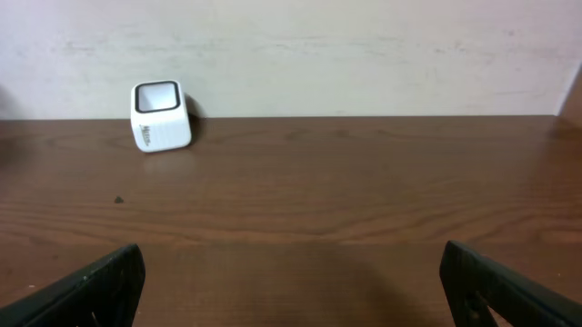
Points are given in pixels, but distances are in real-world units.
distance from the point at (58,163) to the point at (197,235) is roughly 31.5 cm
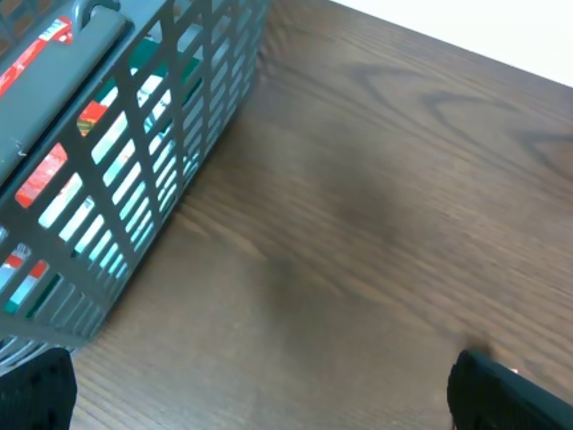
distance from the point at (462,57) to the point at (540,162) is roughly 15.5 cm
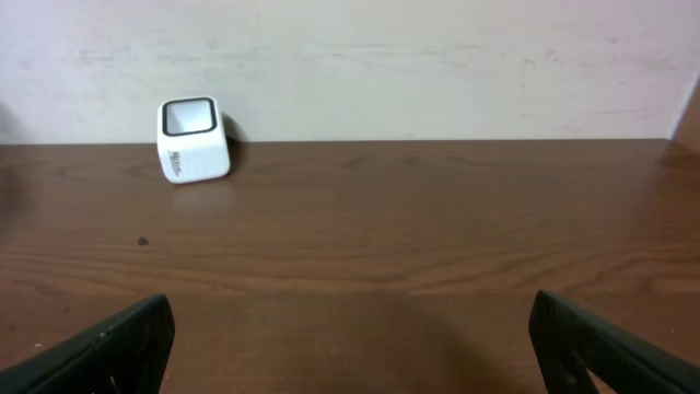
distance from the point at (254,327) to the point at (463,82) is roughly 47.8 cm
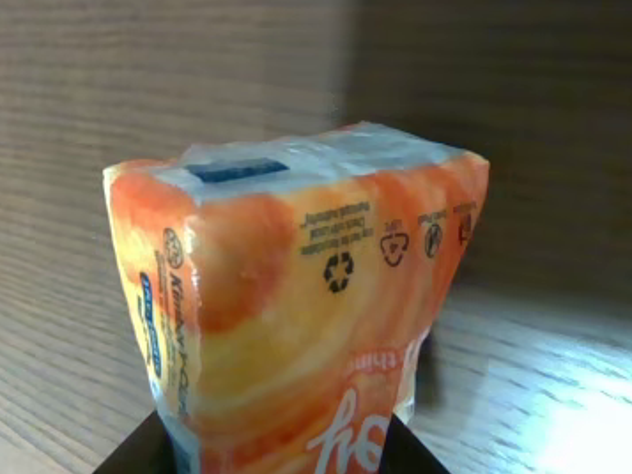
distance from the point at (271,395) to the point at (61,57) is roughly 11.5 cm
